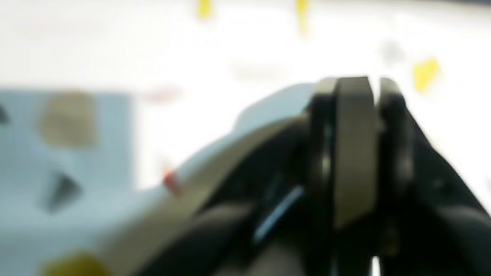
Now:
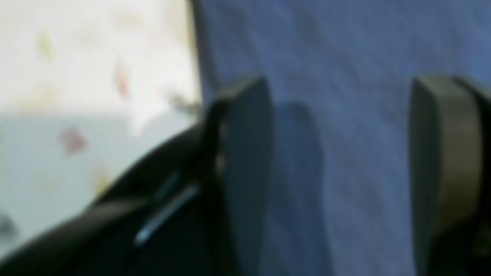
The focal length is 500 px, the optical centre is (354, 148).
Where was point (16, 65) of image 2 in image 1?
out of view
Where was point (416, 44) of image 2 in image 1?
out of view
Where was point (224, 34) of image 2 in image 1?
out of view
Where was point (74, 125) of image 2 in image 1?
out of view
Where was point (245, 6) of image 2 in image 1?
out of view
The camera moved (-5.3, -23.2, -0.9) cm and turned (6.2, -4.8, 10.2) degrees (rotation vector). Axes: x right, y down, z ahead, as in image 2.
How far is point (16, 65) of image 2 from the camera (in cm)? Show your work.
Same point in image 1: out of view, so can't triangulate
Depth by eye ≈ 18.8 cm
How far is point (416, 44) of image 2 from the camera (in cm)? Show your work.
Same point in image 1: out of view, so can't triangulate
Depth by eye ≈ 21.2 cm
